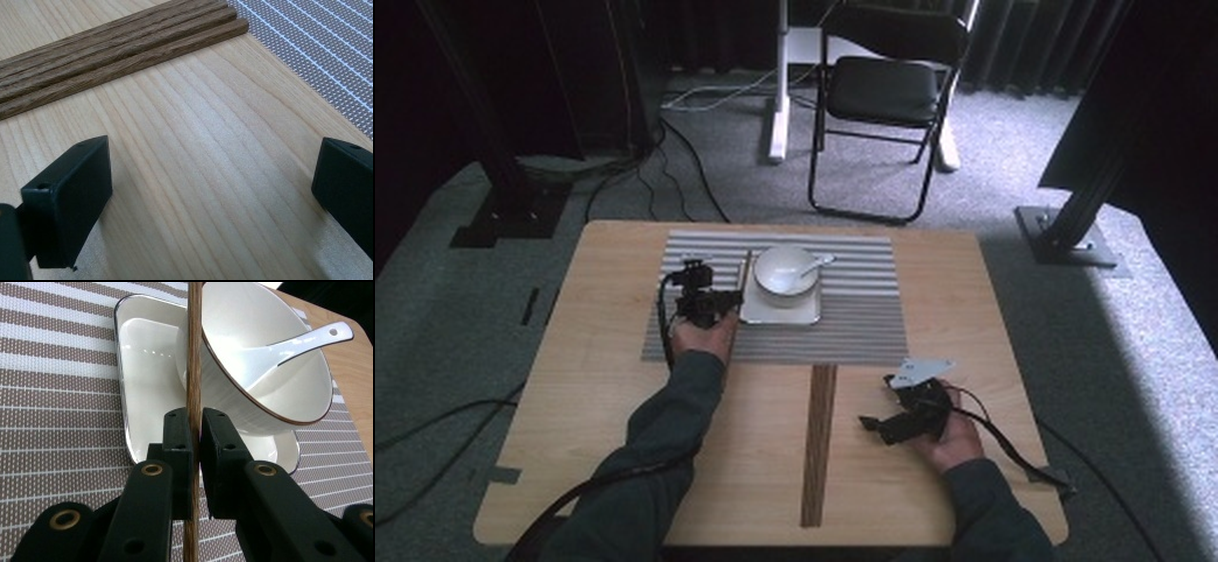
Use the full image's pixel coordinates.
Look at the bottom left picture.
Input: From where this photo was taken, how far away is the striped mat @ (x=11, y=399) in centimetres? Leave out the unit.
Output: 13.5
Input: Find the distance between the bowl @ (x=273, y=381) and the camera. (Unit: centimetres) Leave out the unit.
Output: 21.2
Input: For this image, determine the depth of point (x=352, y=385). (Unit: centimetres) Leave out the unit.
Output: 36.3
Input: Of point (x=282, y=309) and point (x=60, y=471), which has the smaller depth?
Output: point (x=60, y=471)
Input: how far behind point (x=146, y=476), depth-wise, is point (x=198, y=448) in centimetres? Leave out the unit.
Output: 3.2
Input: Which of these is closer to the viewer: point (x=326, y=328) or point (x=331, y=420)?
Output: point (x=326, y=328)
